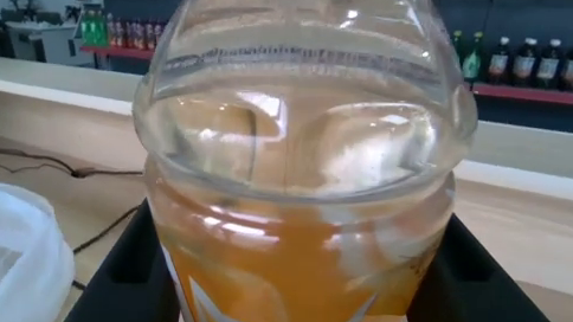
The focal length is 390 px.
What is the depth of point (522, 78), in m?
1.538
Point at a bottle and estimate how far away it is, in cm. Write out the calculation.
Location: (546, 78)
Edges: (545, 88), (553, 39)
Apparent size = sqrt((553 - 545)^2 + (88 - 39)^2) = 50 px
Physical size: about 20.0 cm
Distance = focal length * physical size / apparent size = 390 * 20.0 / 50 = 156.0 cm
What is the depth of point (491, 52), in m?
1.631
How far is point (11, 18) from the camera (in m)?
4.472
